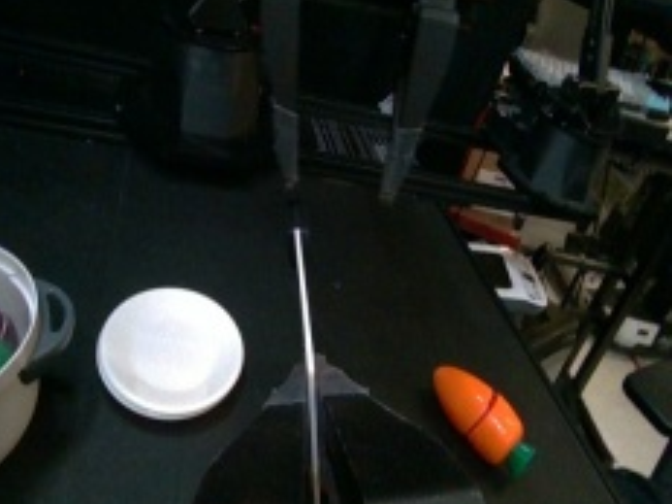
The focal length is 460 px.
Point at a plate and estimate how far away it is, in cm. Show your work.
Pixel: (167, 353)
Opposite edges: (97, 353), (242, 353)
Size in the image = 242 - 97 = 145 px
Actual size ~ 10.4 cm
Distance from the camera = focal length * actual size / size in the image = 460 * 10.4 / 145 = 33.0 cm
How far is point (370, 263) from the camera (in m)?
0.476
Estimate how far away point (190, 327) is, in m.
0.360
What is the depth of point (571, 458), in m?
0.352
